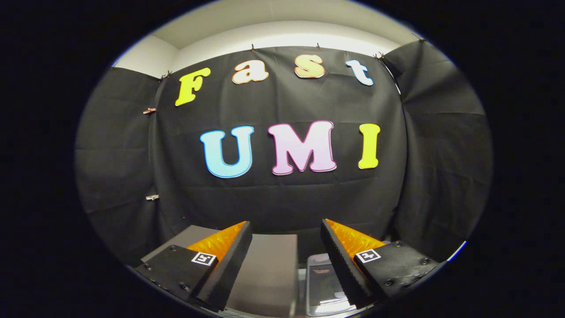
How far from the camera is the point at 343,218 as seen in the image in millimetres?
694

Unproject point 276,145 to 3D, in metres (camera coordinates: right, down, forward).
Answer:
(-0.045, -0.103, 0.651)

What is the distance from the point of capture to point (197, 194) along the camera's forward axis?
26.17 inches

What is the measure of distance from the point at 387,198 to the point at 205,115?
1160 mm

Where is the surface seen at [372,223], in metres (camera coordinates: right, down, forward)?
(0.532, 0.415, 0.707)

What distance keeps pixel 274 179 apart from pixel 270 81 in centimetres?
56.4

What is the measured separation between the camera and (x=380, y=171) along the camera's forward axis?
67.8 centimetres

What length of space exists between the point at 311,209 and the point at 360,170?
337mm

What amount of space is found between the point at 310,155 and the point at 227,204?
0.50m

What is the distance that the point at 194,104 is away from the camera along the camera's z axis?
24.17 inches

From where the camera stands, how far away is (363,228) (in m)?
0.71

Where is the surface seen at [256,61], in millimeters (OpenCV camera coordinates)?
(-167, -667, 600)

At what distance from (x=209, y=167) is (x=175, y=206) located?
41.1 cm

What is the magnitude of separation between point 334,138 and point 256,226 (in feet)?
2.12

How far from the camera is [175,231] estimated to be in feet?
2.23

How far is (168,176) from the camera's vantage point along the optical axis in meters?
0.65

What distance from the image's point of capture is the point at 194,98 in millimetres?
611

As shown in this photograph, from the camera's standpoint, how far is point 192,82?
0.60 m
